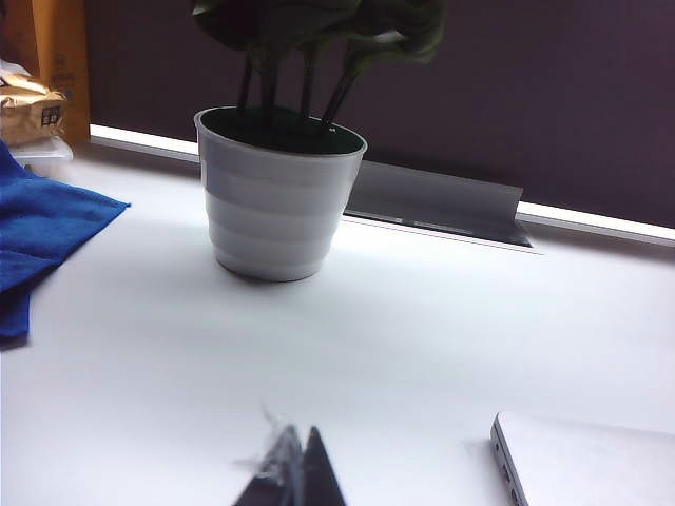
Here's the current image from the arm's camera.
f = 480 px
Prompt: depth of point [578, 268]
Response: 61.5 cm

Prompt: how about point [162, 351], is it farther than 70 cm from the camera
Response: nope

Prompt: Tell me which of point [545, 364] and point [2, 333] sits nearer to the lens.
Response: point [2, 333]

Prompt: How much distance separates the camera from point [71, 422]?
Response: 27.7 cm

Prompt: Estimate the camera's range to point [590, 454].
Response: 30.1 cm

